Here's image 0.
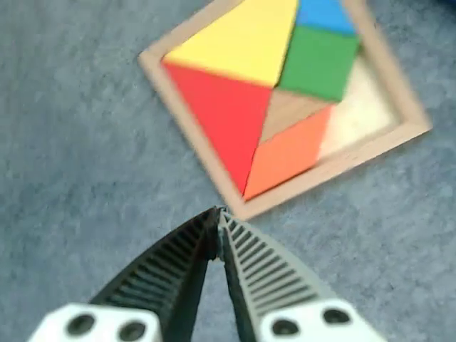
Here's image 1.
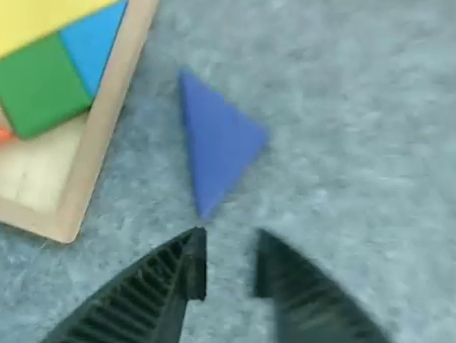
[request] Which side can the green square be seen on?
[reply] left
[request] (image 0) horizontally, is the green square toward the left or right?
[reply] right
